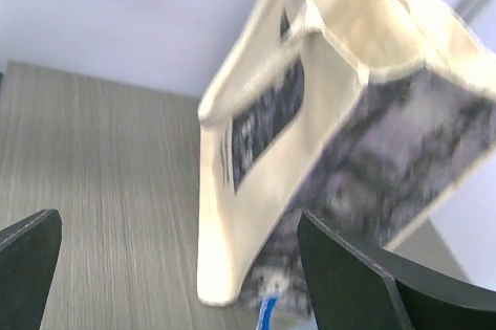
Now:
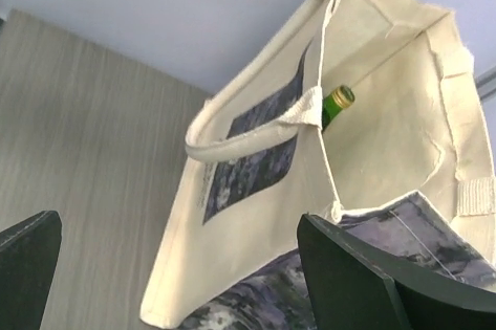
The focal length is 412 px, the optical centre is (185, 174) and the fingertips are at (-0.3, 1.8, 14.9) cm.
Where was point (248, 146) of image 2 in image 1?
[261, 79]
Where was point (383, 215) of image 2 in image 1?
[402, 98]
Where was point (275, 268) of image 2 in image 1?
[317, 199]
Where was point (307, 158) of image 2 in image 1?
[320, 61]
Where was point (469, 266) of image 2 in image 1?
[492, 117]
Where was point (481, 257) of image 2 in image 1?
out of view
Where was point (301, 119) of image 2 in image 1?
[304, 28]
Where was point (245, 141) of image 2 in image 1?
[258, 76]
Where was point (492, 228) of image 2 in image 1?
out of view
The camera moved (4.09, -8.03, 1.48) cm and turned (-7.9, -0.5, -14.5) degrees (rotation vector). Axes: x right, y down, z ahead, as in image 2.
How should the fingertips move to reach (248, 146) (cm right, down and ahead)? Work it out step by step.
Same point in image 1: (261, 79)
Lens distortion: small
Corrected for the turn = (261, 79) rotated by (7.9, 0.5, 14.5) degrees = (297, 41)
Disparity in y = 41 - 146 = -105 px
Pixels from centre = 41 - 174 = -133 px
Depth = (focal length * move down - pixels from centre * move ahead) / disparity = (412 * (-8.03) - (-133) * 1.48) / (-105) = (-3308.36 - (-196.84)) / (-105) = -3111.52 / (-105) = 29.6 cm
Right of the camera = (x - centre x) * depth / focal length = (248 - 185) * 29.6 / 412 = 4.5 cm
Down from the camera = (y - centre y) * depth / focal length = (146 - 174) * 29.6 / 412 = -2.0 cm
From the fingertips = (right, down, depth) - fingertips = (4.5, -2.0, 29.6) - (-0.3, 1.8, 14.9) = (4.8, -3.8, 14.7) cm
Is that point where the fingertips would close? no
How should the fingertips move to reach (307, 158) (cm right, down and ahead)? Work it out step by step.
Same point in image 1: (320, 61)
Lens distortion: small
Corrected for the turn = (320, 61) rotated by (7.9, 0.5, 14.5) degrees = (362, 38)
Disparity in y = 38 - 158 = -120 px
Pixels from centre = 38 - 174 = -136 px
Depth = (focal length * move down - pixels from centre * move ahead) / disparity = (412 * (-8.03) - (-136) * 1.48) / (-120) = (-3308.36 - (-201.28)) / (-120) = -3107.08 / (-120) = 25.9 cm
Right of the camera = (x - centre x) * depth / focal length = (307 - 185) * 25.9 / 412 = 7.7 cm
Down from the camera = (y - centre y) * depth / focal length = (158 - 174) * 25.9 / 412 = -1.0 cm
From the fingertips = (right, down, depth) - fingertips = (7.7, -1.0, 25.9) - (-0.3, 1.8, 14.9) = (8.0, -2.8, 11.0) cm
Is that point where the fingertips would close? no
